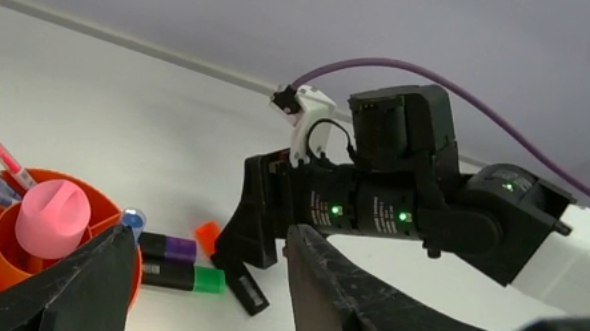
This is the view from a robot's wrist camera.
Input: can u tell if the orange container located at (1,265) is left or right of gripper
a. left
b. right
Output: a.
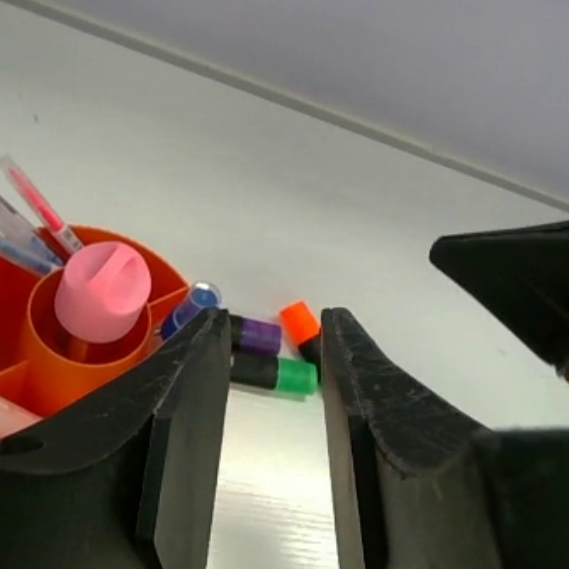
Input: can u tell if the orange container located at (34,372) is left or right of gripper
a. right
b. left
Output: b.
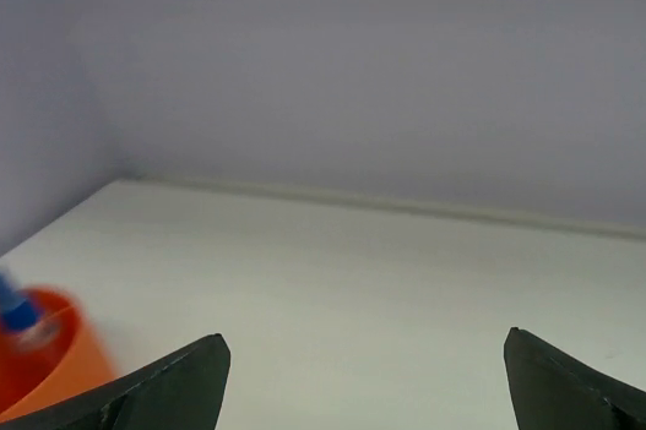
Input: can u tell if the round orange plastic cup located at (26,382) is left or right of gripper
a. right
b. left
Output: b.
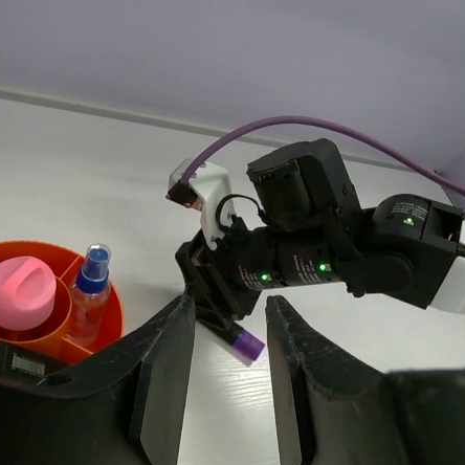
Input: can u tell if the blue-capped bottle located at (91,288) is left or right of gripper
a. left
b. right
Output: a.
